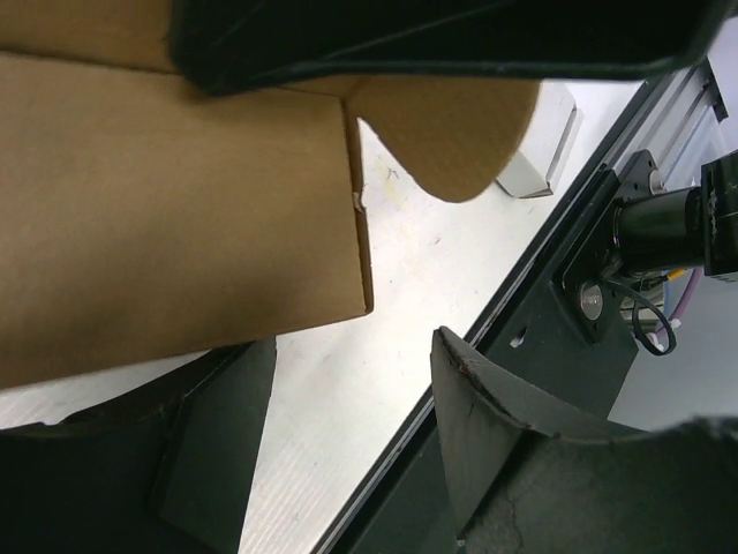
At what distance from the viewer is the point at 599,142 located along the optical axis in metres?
0.388

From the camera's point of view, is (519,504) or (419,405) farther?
(419,405)

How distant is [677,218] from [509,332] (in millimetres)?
157

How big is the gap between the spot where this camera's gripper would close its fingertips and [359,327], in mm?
91

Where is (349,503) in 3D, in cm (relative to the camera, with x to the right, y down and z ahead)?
(-0.8, 11.3, 23.0)

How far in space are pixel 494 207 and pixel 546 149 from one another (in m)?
0.050

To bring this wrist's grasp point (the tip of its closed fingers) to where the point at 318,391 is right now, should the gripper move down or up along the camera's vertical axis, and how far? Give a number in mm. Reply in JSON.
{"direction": "down", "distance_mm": 37}

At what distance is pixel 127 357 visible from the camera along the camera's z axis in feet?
0.295

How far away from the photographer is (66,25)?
0.249ft

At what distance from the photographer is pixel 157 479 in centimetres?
6.9

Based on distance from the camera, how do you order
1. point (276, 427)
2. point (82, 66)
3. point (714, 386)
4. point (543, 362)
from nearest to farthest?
point (82, 66)
point (276, 427)
point (543, 362)
point (714, 386)

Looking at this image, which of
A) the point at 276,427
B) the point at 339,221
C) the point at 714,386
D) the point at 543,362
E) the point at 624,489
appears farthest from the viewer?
the point at 714,386

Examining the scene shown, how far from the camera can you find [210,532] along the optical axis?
9.2cm

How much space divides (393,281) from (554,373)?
156 millimetres

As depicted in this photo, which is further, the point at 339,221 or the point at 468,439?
the point at 339,221

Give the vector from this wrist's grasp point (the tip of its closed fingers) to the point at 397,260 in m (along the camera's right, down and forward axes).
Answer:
(0.022, -0.029, 0.108)

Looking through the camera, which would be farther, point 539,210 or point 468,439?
point 539,210

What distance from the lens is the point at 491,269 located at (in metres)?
0.300

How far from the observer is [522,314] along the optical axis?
1.035ft

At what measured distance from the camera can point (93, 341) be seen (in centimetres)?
8.6

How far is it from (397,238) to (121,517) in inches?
8.25

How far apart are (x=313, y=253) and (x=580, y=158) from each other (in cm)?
33.3

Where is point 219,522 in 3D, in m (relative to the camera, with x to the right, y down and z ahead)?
(-0.032, 0.052, 0.098)

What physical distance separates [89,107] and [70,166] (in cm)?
1.1

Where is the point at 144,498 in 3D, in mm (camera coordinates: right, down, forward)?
(-33, 32, 66)

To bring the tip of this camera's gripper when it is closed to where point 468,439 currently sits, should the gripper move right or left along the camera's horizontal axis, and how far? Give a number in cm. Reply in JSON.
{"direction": "right", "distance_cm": 2.6}

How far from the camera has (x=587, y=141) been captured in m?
0.378
